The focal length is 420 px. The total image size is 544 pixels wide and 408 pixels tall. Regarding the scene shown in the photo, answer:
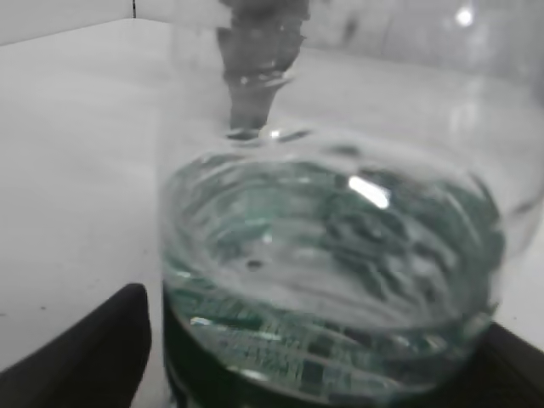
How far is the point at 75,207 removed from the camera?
0.754 ft

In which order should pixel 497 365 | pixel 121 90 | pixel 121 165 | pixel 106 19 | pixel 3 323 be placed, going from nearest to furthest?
pixel 497 365
pixel 3 323
pixel 121 165
pixel 121 90
pixel 106 19

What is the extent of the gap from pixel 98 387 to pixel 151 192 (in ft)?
0.55

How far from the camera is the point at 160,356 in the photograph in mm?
151

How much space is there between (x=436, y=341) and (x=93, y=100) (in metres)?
0.35

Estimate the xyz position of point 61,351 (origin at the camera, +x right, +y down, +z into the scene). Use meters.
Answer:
(-0.042, 0.032, 0.084)

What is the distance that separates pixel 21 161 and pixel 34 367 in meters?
0.22

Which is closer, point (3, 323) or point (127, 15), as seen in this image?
point (3, 323)

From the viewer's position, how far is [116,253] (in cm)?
20.0

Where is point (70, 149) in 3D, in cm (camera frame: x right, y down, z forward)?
(-13.7, -2.8, 28.7)

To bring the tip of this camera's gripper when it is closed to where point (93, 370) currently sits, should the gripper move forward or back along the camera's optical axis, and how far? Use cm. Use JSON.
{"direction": "back", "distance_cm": 3.2}

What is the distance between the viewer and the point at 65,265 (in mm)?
190

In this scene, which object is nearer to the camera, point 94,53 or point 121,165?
point 121,165

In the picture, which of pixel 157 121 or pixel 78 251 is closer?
pixel 78 251

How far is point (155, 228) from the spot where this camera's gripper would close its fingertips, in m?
0.12

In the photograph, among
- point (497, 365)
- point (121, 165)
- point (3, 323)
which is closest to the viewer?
point (497, 365)

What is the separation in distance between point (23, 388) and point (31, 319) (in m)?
0.10

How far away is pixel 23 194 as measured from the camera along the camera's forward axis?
0.23m

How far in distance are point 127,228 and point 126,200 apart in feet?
0.09

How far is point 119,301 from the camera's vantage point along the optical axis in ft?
0.34

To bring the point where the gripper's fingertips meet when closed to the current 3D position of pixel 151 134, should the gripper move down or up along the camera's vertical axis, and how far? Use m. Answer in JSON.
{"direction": "up", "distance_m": 0.077}

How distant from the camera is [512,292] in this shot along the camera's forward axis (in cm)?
22.0

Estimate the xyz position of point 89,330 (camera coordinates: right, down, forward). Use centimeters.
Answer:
(-4.0, 3.1, 9.2)

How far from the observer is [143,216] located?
8.94 inches

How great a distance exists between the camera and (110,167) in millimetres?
271

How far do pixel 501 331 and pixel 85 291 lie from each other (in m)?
0.15

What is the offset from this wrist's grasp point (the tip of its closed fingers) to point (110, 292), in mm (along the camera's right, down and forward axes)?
(-71, 8, 58)
